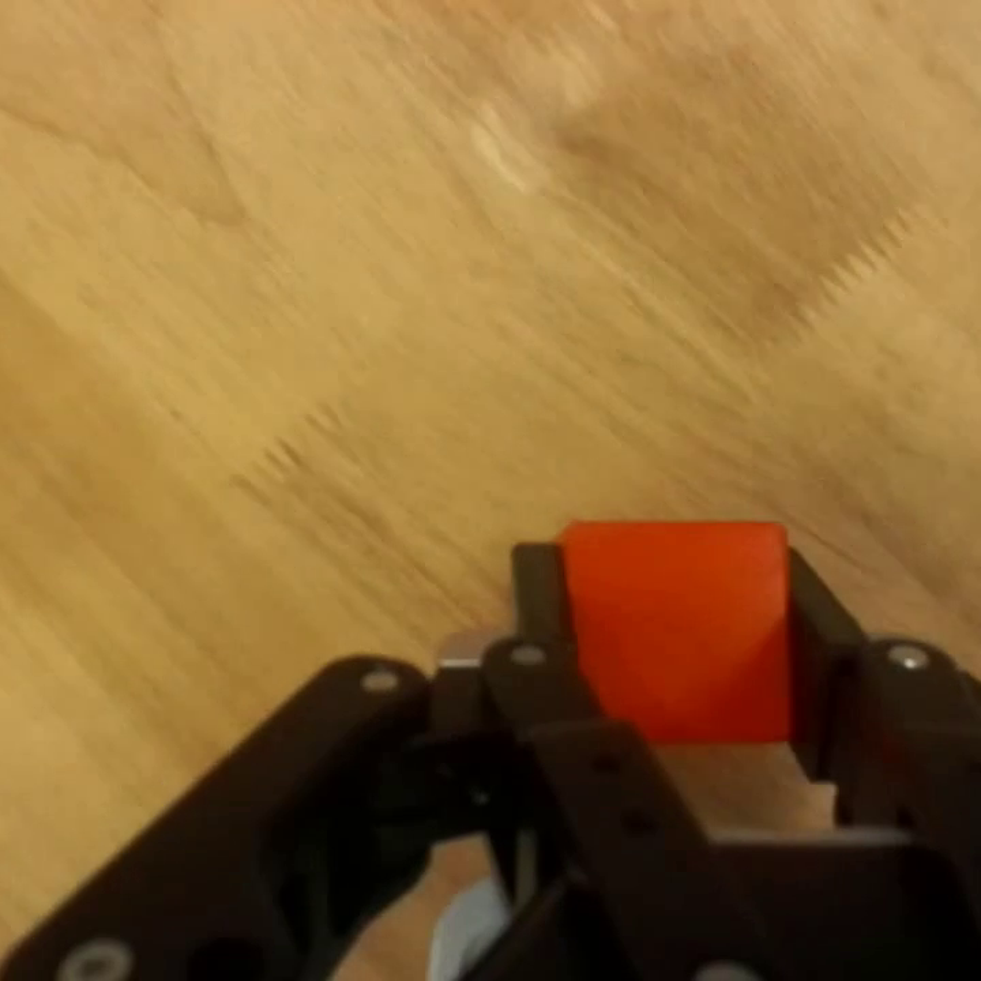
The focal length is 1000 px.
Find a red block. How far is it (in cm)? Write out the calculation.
Pixel: (687, 653)
Edge pixels: (675, 523), (675, 744)
Size in the image = 744 − 523 = 221 px
True size ≈ 3.2 cm
Depth = focal length × true size ÷ size in the image = 1000 × 3.2 ÷ 221 = 14.5 cm
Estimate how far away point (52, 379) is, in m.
0.180
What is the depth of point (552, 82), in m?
0.184
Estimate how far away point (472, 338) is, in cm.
18.2
